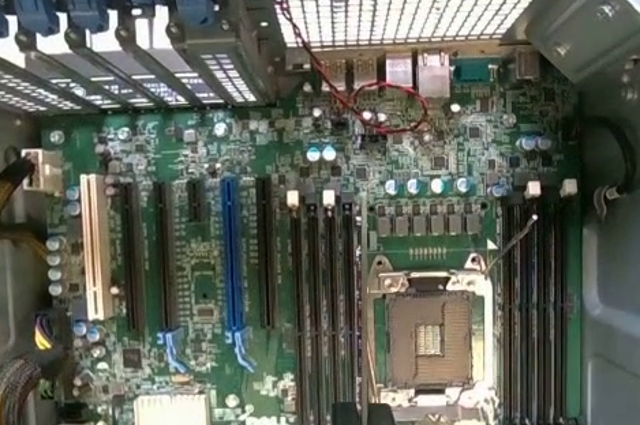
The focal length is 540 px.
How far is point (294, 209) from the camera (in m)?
0.312
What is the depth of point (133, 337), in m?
0.332
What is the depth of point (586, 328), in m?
0.317
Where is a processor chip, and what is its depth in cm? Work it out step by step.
Location: (427, 326)
Endpoints: (428, 296), (431, 385)
Size in pixels = √((431 - 428)² + (385 - 296)²) = 89 px
Real size ≈ 5.4 cm
Depth = focal length · real size / size in pixels = 540 · 5.4 / 89 = 32.8 cm
